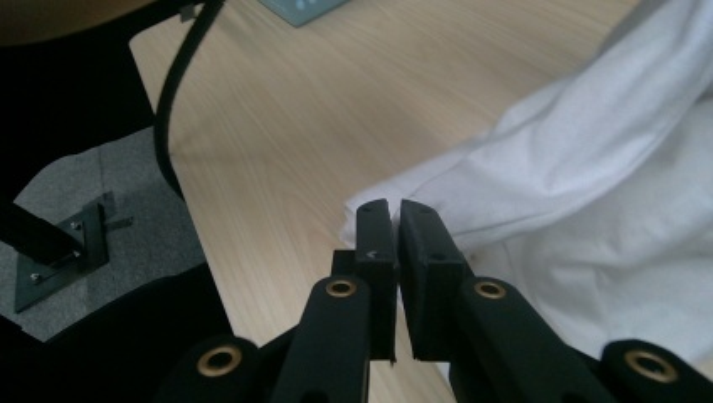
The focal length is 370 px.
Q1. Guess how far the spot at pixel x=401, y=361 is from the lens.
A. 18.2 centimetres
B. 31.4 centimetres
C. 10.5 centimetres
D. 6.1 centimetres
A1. A. 18.2 centimetres

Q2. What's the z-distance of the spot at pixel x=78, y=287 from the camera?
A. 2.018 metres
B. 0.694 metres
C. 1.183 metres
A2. C. 1.183 metres

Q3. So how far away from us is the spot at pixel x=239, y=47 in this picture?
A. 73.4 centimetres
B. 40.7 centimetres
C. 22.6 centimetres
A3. B. 40.7 centimetres

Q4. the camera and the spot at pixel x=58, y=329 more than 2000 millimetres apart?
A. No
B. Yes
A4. A. No

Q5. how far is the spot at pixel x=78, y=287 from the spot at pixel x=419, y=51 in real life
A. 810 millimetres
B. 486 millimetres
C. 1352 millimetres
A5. C. 1352 millimetres

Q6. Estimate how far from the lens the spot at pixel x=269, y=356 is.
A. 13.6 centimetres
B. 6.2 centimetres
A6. B. 6.2 centimetres

